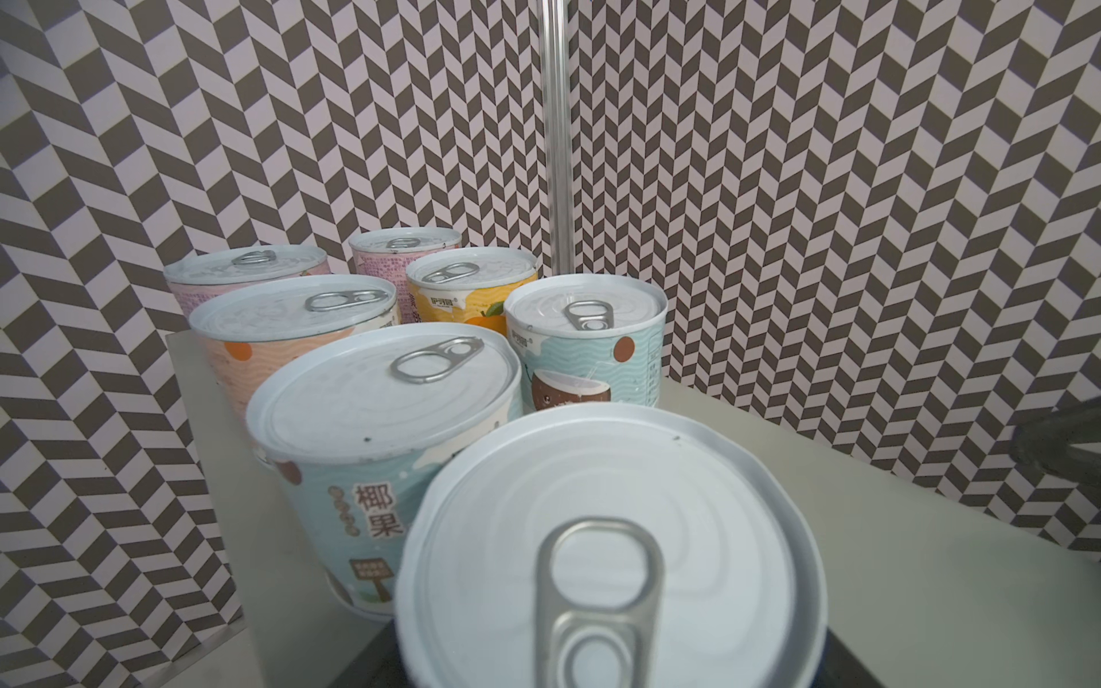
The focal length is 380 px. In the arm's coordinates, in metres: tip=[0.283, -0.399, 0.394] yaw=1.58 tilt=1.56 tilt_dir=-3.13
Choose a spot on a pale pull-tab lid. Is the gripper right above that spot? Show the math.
Pale pull-tab lid: pixel (586, 638)
Where the gripper would land: (591, 599)
Error right in the picture ≈ 0.000 m
Error up in the picture ≈ -0.025 m
Picture right, in the arm's axes = (cos(yaw), sin(yaw)) = (cos(1.58), sin(1.58)) = (-0.009, 1.000)
Picture up, in the arm's axes = (-sin(yaw), cos(yaw)) = (-1.000, -0.009)
Move = error right * picture right + error up * picture up = 0.000 * (-0.009, 1.000) + (-0.025) * (-1.000, -0.009) = (0.025, 0.000) m
Target = tip + move = (0.283, -0.399) + (0.025, 0.000) = (0.308, -0.399) m
Length of the move = sqrt(0.025^2 + 0.000^2) = 0.025 m
Lined up (within 0.02 m)? 0.025 >= 0.02, so no
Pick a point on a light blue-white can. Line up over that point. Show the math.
Light blue-white can: pixel (586, 323)
Where the gripper would land: (591, 599)
Error right in the picture ≈ 0.000 m
Error up in the picture ≈ 0.090 m
Picture right, in the arm's axes = (cos(yaw), sin(yaw)) = (cos(1.58), sin(1.58)) = (-0.009, 1.000)
Picture up, in the arm's axes = (-sin(yaw), cos(yaw)) = (-1.000, -0.009)
Move = error right * picture right + error up * picture up = 0.000 * (-0.009, 1.000) + 0.090 * (-1.000, -0.009) = (-0.090, -0.001) m
Target = tip + move = (0.283, -0.399) + (-0.090, -0.001) = (0.193, -0.400) m
Length of the move = sqrt((-0.090)^2 + (-0.001)^2) = 0.090 m
Already lined up (within 0.02 m)? 0.090 >= 0.02, so no
